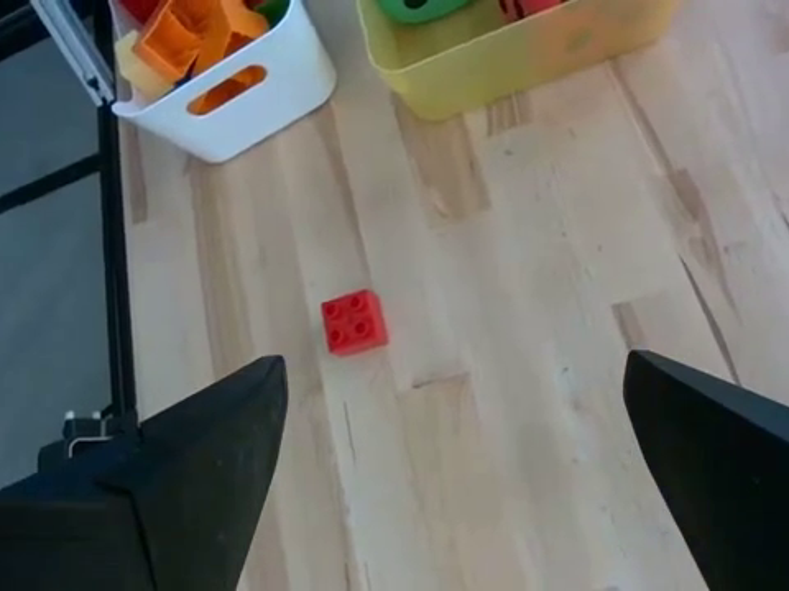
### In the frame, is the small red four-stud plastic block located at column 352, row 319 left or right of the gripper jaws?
Left.

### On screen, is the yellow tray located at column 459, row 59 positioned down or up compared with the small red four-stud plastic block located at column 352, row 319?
Up.

